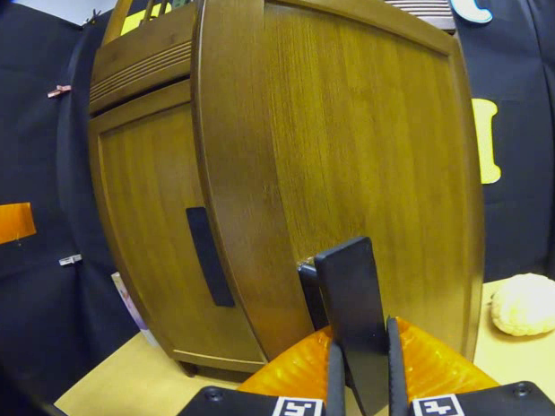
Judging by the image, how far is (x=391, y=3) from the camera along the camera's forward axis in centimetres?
24.1

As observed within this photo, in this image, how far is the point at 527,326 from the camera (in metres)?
0.35

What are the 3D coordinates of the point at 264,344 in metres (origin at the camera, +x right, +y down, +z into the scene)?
(-0.010, 0.072, 0.122)

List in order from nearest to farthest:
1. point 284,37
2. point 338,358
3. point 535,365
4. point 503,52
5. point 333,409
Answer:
point 333,409
point 338,358
point 284,37
point 535,365
point 503,52

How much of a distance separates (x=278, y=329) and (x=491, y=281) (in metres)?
1.09

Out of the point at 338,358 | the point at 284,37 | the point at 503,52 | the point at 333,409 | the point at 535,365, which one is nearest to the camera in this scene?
the point at 333,409

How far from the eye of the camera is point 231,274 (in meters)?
0.12

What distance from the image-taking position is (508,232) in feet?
2.56

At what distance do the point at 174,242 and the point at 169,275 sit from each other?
69mm

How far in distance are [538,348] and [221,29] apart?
2.293 feet

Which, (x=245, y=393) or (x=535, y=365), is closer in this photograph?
(x=245, y=393)

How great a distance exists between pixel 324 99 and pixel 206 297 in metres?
0.37

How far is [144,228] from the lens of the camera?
408mm

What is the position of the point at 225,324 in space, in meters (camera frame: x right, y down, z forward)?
(-0.094, 0.205, 0.421)

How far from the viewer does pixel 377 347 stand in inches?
4.68

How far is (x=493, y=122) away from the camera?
2.309 feet

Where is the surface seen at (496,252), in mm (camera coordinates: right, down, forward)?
(771, 201, 804)

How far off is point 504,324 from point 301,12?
25.73 inches

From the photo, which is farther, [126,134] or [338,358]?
[126,134]

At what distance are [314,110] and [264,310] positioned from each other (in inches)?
4.50

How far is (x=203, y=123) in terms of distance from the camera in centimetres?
10.3

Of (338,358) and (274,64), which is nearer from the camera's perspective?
(338,358)

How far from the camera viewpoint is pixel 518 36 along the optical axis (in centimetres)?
60.0
